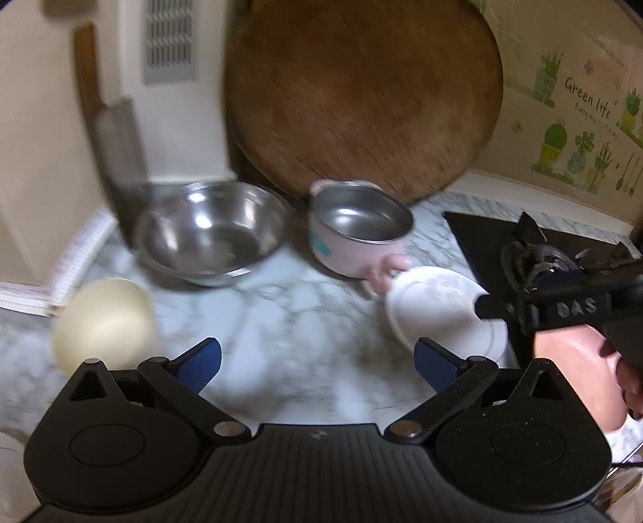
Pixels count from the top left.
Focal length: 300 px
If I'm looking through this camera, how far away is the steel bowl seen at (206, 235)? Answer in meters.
~0.391 m
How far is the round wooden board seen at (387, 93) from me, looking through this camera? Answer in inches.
~12.6 in
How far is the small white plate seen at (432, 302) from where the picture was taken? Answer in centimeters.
~35.8 cm
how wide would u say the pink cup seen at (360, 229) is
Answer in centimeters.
~11.0 cm
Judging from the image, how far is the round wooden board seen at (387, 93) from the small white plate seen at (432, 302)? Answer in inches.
~10.5 in
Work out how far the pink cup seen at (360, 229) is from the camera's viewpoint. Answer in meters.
~0.390 m
